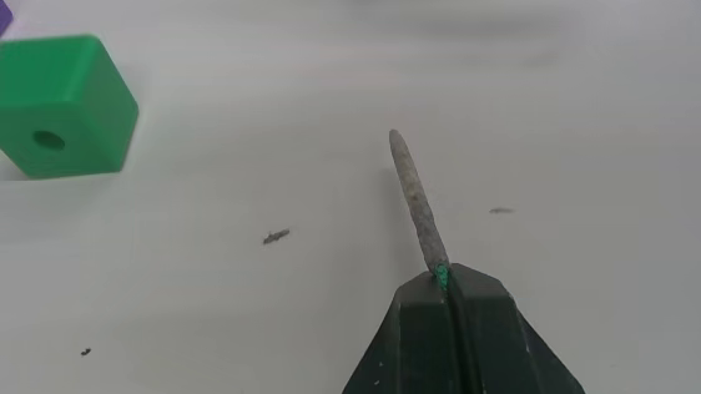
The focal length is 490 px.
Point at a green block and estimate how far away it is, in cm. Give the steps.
Location: (67, 104)
Edge pixels: (69, 38), (69, 175)
Apparent size = 175 − 38 = 137 px
True size ≈ 3.9 cm
Distance from the camera = focal length × true size ÷ apparent size = 490 × 3.9 ÷ 137 = 13.9 cm
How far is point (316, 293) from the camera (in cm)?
12.1
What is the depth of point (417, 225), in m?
0.126
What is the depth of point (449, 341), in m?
0.069
